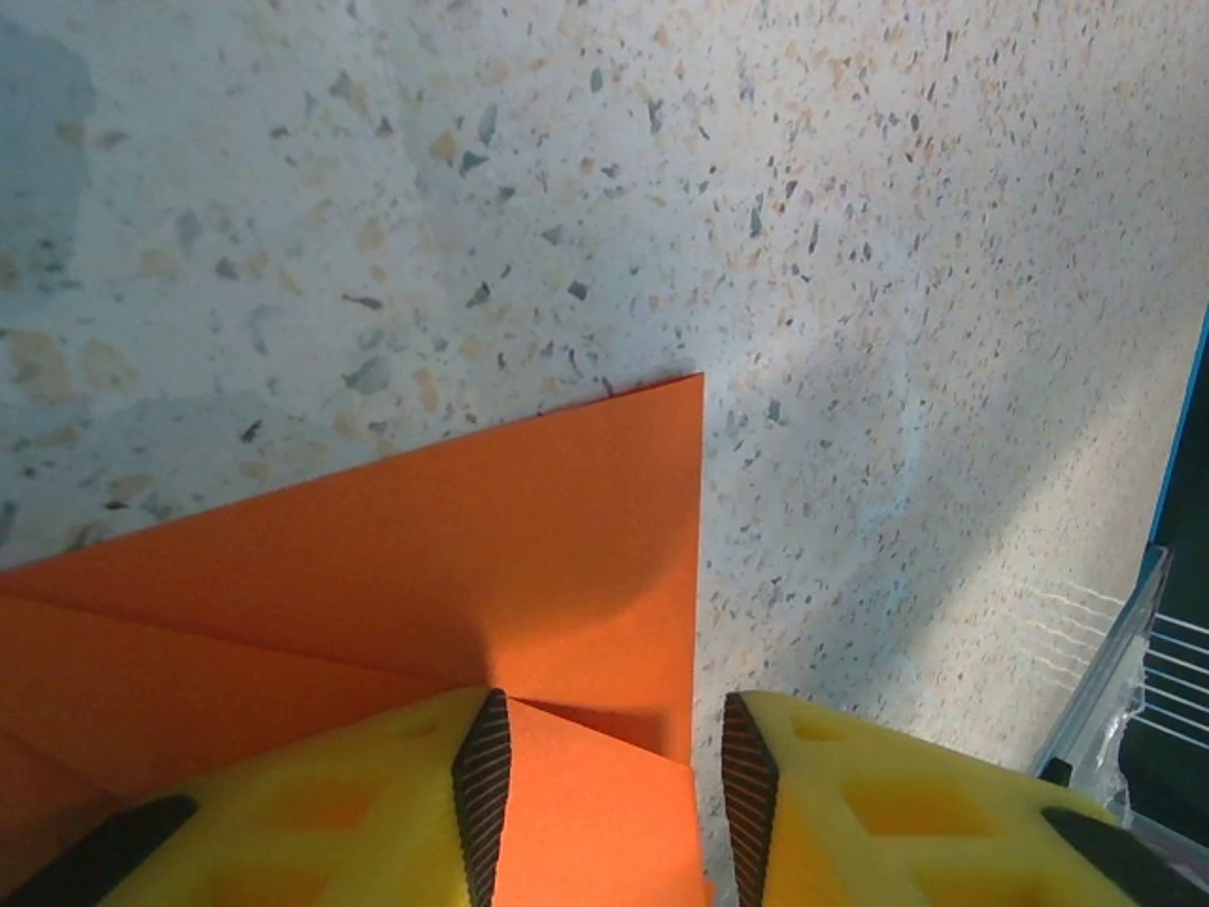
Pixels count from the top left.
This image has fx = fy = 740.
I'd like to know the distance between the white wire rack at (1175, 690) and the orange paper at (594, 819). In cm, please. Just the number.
66.0
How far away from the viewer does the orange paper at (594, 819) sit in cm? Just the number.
11.5
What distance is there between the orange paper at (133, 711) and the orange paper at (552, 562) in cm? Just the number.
4.7
